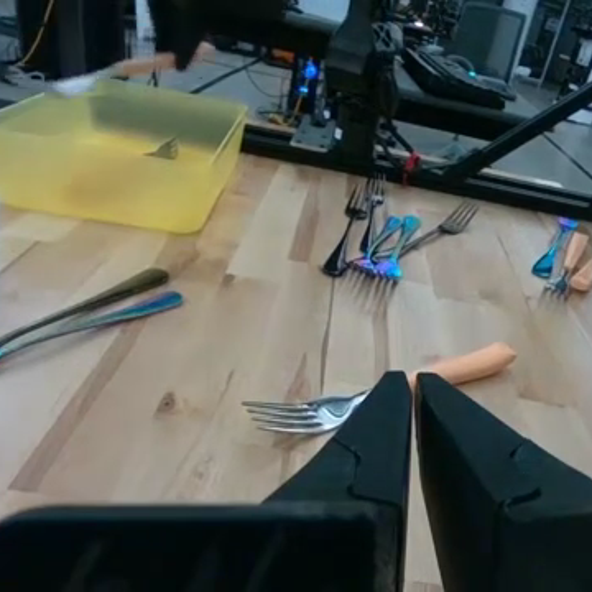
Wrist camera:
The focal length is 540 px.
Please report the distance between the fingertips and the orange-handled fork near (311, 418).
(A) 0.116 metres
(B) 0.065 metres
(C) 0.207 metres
(C)
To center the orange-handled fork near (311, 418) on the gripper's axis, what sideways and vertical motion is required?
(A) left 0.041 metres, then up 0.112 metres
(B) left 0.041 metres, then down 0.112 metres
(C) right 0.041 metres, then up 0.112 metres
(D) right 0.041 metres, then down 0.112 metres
(B)
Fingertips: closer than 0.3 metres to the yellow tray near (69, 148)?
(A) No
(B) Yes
(A)
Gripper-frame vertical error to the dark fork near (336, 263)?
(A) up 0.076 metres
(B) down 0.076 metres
(B)
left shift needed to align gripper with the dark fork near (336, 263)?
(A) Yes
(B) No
(A)
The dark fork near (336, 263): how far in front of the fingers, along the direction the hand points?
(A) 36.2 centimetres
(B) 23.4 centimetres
(A)
